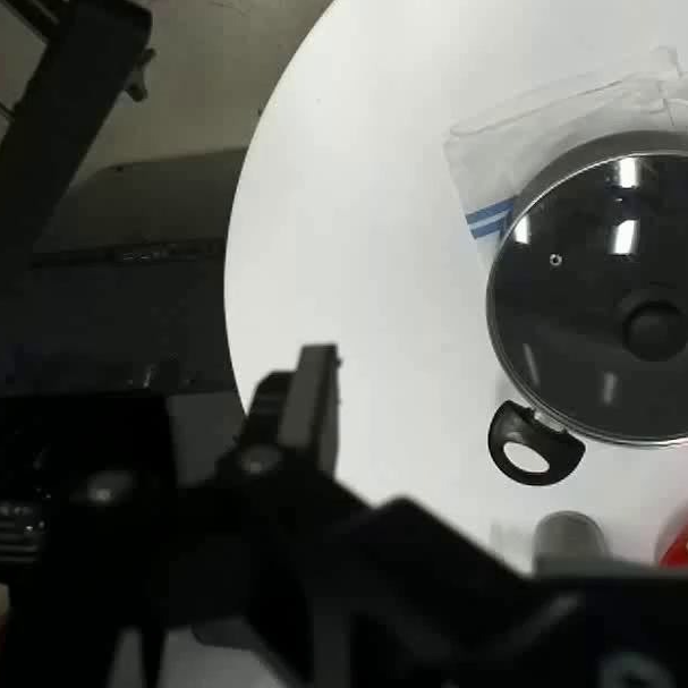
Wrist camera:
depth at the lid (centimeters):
62
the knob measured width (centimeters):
4
